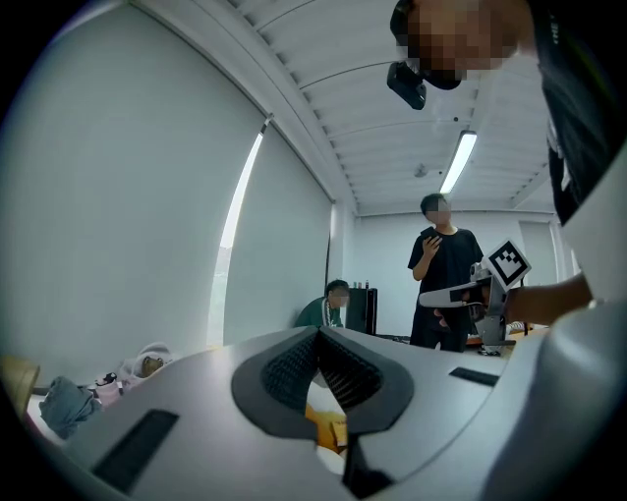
1. Depth to pixel column 244, row 276, please. (Unit: cm) Tell me briefly.
Looks like 97 cm.
2. farther from camera: pixel column 359, row 265 than pixel column 300, row 269? (yes/no)
yes
3. Pixel column 371, row 296 and pixel column 359, row 265: distance? (Unit: cm) Answer in a sentence.
It's about 81 cm.
4. Could you check if pixel column 405, row 198 is closer to the camera than 200 cm? (yes/no)
no
5. Which one is deeper in the image, pixel column 383, row 151 or pixel column 371, row 296? Answer in a sentence.
Pixel column 371, row 296 is more distant.
6. Need depth of pixel column 286, row 265 from the camera. (Unit: cm) Answer in a sentence.
I'd estimate 142 cm.
7. Measure pixel column 244, row 276 to pixel column 405, row 198, straight line. (Unit: cm) Tell me briefly.
Roughly 330 cm.
